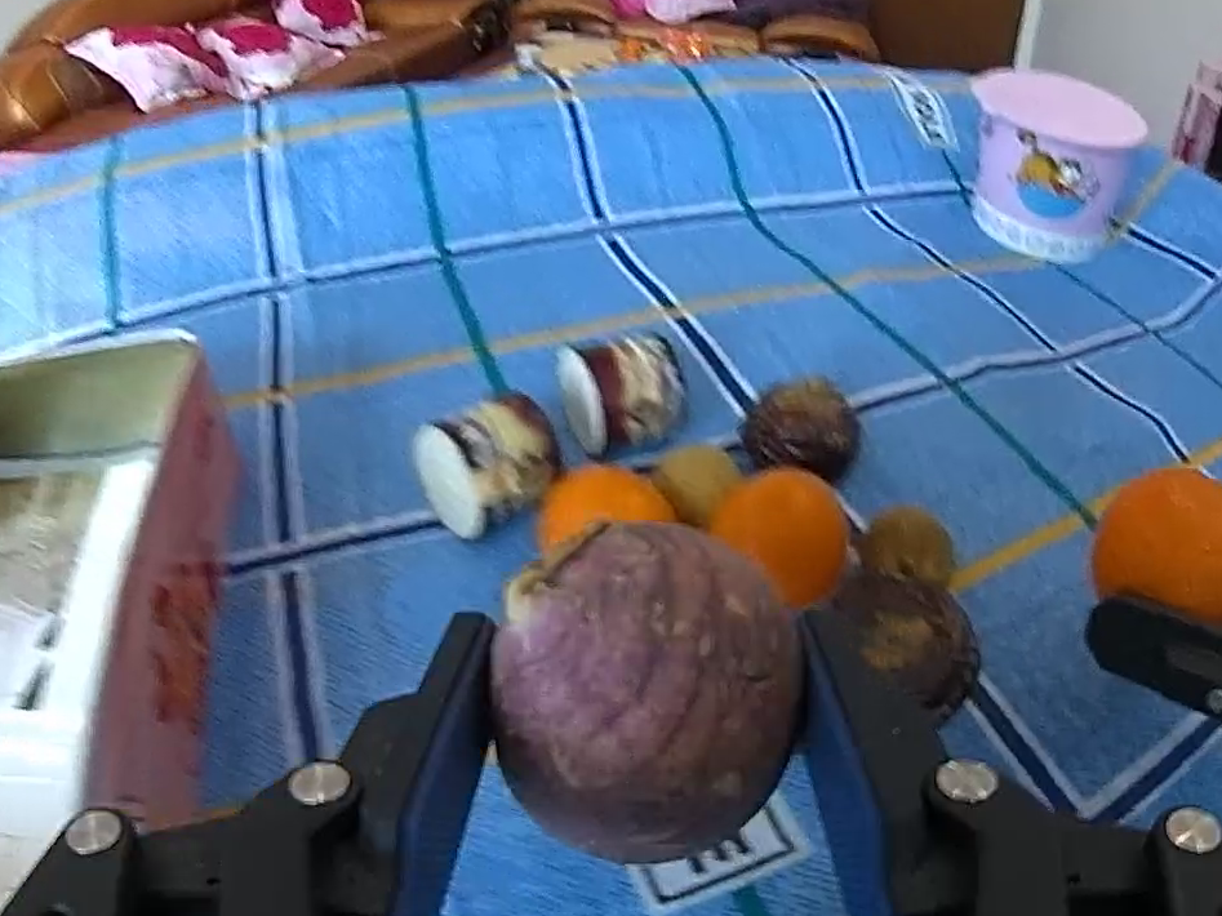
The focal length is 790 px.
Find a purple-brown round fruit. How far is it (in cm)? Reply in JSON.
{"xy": [648, 658], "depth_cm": 9.1}
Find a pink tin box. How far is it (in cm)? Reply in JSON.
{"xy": [1056, 141], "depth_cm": 34.8}
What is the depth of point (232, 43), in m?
1.980
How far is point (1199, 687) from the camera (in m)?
0.118
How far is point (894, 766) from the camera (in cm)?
8.0
